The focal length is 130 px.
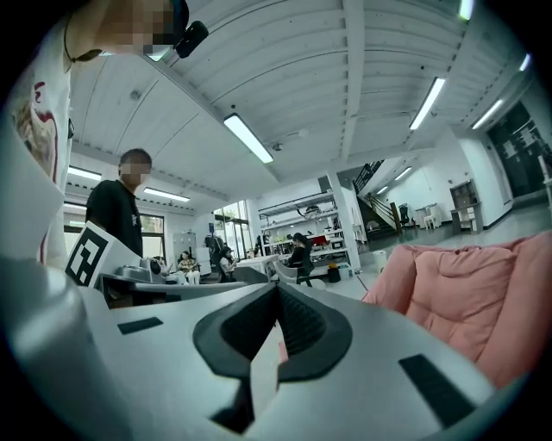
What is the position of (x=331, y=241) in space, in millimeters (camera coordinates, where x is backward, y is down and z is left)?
(-2720, 483, -1164)

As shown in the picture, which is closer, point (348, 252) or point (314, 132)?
point (314, 132)

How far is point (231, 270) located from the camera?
2.498m

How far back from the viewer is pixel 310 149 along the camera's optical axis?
275.1 centimetres

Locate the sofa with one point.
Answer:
(470,292)

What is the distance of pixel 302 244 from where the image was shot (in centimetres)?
219.1

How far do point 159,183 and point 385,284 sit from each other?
13.942 ft

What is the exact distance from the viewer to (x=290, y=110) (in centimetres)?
168.9

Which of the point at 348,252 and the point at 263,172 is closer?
the point at 348,252

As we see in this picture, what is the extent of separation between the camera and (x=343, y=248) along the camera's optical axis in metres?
2.592

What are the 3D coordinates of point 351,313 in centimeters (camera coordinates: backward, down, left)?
(-6.9, 6.3, -4.8)

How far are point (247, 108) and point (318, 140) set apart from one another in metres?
1.621

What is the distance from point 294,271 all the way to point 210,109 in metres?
2.412

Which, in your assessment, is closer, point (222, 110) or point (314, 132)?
point (222, 110)

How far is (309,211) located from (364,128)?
2227mm

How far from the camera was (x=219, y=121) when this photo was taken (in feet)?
4.719

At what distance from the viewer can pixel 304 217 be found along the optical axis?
2.916 m

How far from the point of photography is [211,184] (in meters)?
3.400
